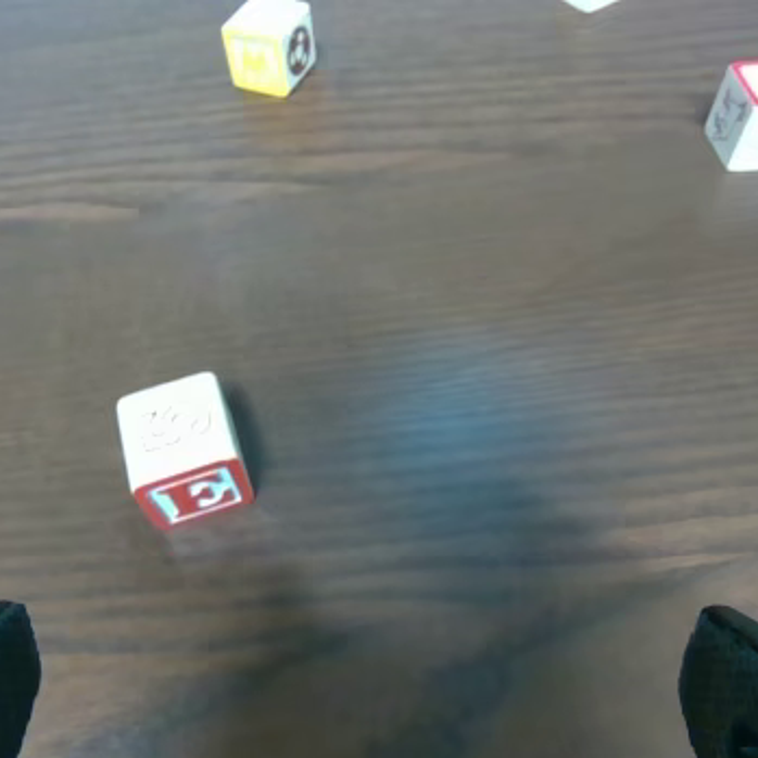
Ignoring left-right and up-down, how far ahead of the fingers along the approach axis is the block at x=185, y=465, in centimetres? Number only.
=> 8.9
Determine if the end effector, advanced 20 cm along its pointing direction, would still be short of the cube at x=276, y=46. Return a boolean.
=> true
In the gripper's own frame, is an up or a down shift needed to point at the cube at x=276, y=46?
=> up
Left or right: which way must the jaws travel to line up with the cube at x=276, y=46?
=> left
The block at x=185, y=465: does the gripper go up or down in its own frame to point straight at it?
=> down
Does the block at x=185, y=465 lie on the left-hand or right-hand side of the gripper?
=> left
